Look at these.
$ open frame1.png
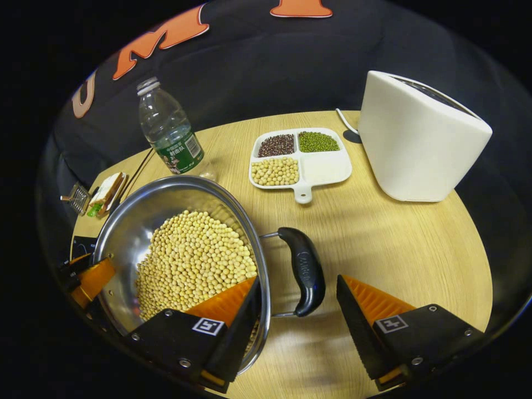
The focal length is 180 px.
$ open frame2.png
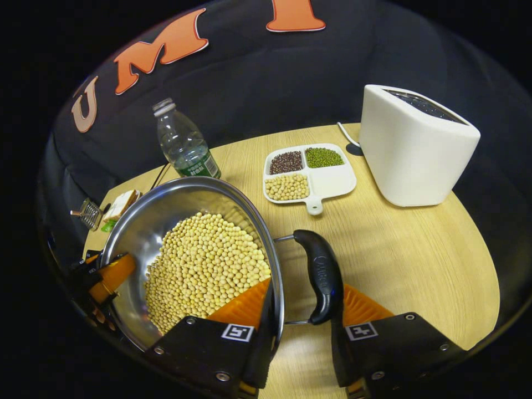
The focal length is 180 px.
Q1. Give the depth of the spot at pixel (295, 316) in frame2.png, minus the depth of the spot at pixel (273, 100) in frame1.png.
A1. -9.9 inches.

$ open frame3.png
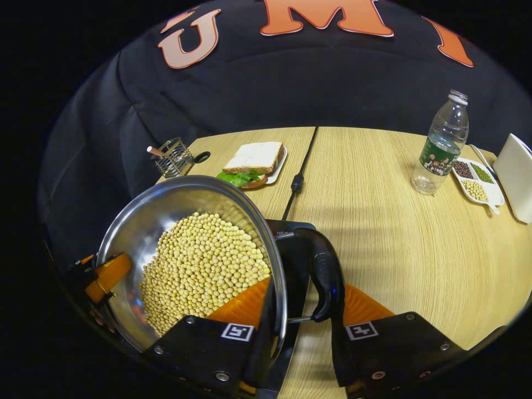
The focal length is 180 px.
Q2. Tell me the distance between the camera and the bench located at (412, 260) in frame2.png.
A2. 5.7 inches.

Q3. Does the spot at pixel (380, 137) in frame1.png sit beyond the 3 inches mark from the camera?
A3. Yes.

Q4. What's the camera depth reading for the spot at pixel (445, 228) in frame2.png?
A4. 5.9 inches.

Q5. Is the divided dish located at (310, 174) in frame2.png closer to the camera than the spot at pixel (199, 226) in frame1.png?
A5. No.

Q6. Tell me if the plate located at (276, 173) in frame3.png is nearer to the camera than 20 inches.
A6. Yes.

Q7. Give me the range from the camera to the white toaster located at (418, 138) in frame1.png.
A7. 4.3 inches.

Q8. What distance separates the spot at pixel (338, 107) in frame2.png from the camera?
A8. 15.9 inches.

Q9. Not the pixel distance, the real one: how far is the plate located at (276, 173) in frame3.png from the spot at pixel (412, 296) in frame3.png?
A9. 11.9 inches.

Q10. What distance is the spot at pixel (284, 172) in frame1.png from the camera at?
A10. 8.9 inches.

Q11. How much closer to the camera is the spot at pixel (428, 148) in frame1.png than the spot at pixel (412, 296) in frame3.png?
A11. 0.8 inches.

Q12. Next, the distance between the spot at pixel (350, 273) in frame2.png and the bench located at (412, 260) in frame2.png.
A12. 3.2 inches.

